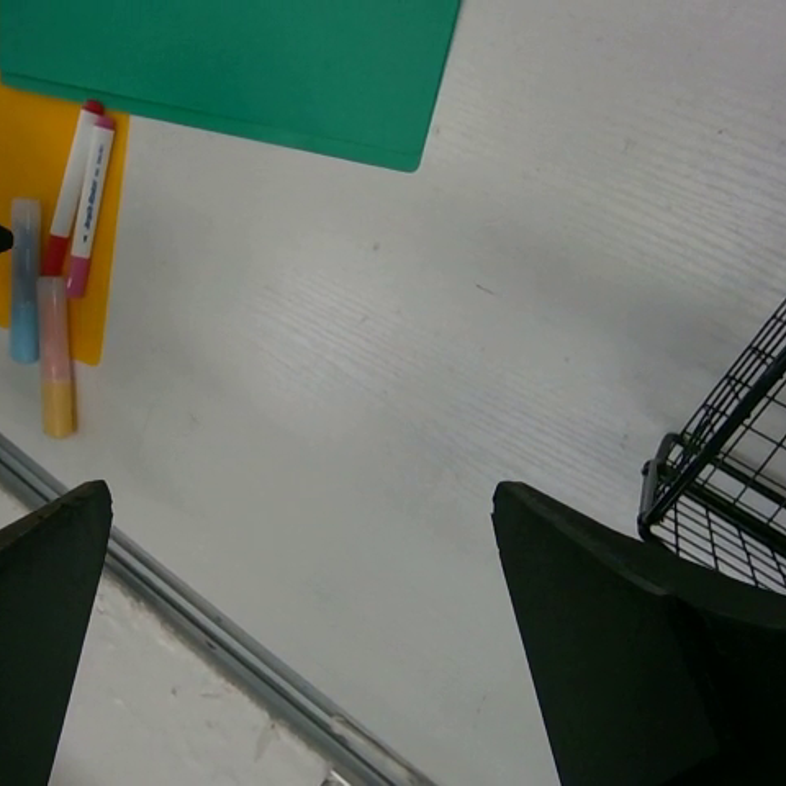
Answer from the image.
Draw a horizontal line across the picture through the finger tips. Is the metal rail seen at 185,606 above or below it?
below
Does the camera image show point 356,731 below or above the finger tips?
below
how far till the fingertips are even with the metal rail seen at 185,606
0.11 m
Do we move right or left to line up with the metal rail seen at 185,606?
left
